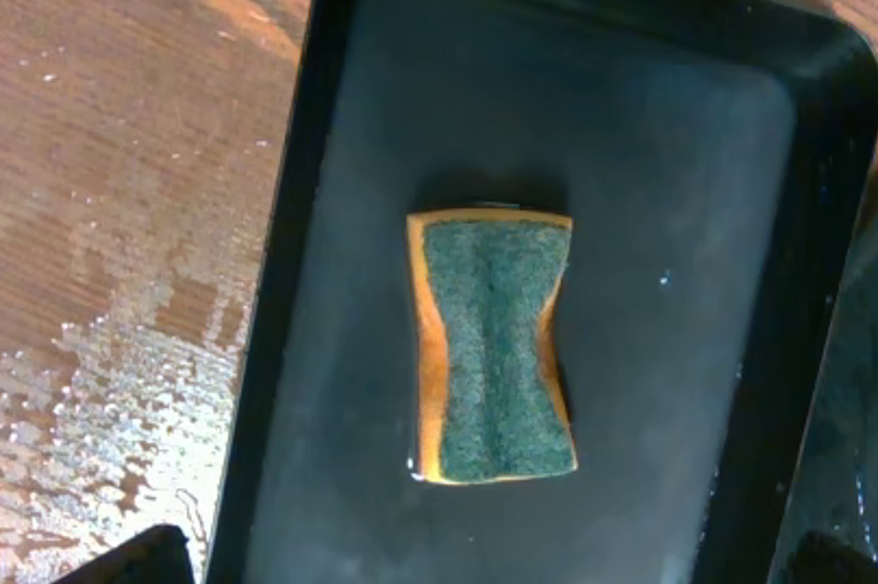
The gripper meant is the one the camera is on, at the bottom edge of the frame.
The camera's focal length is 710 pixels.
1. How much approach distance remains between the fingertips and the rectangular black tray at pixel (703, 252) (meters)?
~0.182 meters
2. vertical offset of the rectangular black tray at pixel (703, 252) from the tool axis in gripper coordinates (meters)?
down by 0.024 meters
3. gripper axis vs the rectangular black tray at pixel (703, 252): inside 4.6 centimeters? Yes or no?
no
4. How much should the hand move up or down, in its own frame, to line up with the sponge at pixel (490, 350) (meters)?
down by 0.038 meters
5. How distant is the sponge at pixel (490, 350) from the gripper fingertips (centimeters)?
~13.6 centimeters
